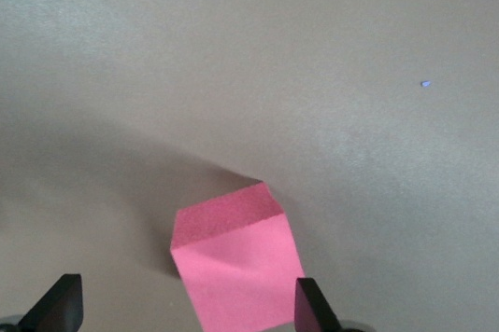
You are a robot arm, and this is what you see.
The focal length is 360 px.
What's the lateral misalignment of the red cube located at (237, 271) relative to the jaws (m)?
Right 0.023 m.
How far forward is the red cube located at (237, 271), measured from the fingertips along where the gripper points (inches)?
Around 0.6 in.
